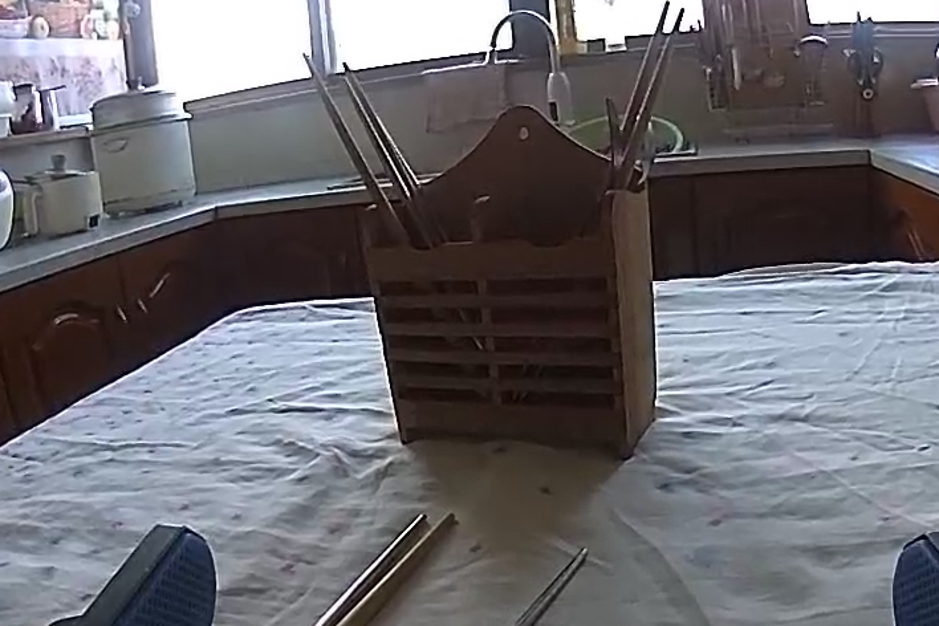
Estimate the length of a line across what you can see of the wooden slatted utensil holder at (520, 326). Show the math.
Actual size ≈ 18.9 cm
Edges: (499, 116), (518, 439)
Size in pixels = √((518 − 499)² + (439 − 116)²) = 324 px
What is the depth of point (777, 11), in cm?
180.6
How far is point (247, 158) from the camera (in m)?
2.344
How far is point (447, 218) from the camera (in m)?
0.494
